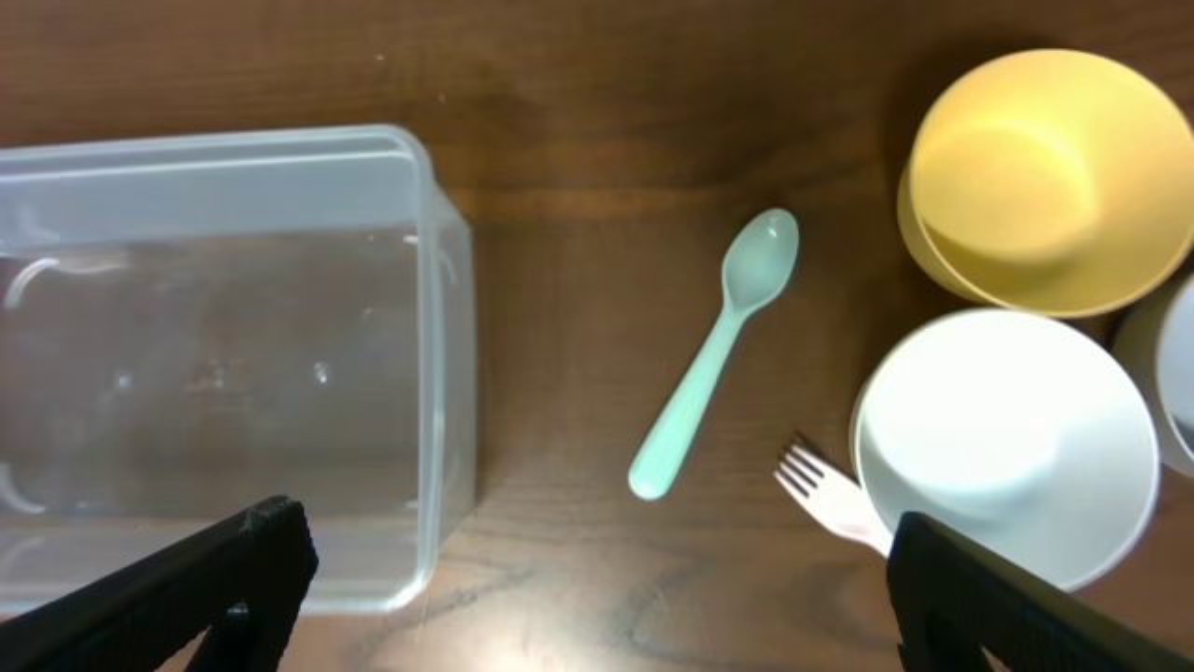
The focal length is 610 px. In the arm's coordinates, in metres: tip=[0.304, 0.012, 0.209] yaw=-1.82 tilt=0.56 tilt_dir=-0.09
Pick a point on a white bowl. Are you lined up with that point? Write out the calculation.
White bowl: at (1010, 448)
Spot straight below the gripper: (635, 453)
Gap right in the image ≈ 0.184 m
Gap up in the image ≈ 0.004 m
Image right, in the arm's axes = (cos(yaw), sin(yaw)) = (cos(-1.82), sin(-1.82)) = (-0.247, -0.969)
Image up, in the arm's axes = (-sin(yaw), cos(yaw)) = (0.969, -0.247)
Move = gap right · image right + gap up · image up = 0.184 · (-0.247, -0.969) + 0.004 · (0.969, -0.247) = (-0.042, -0.179) m
New position = tip + move = (0.304, 0.012) + (-0.042, -0.179) = (0.262, -0.167) m
Length of the move = √((-0.042)² + (-0.179)²) = 0.184 m
Lined up (within 0.02 m)? 0.184 ≥ 0.02, so no
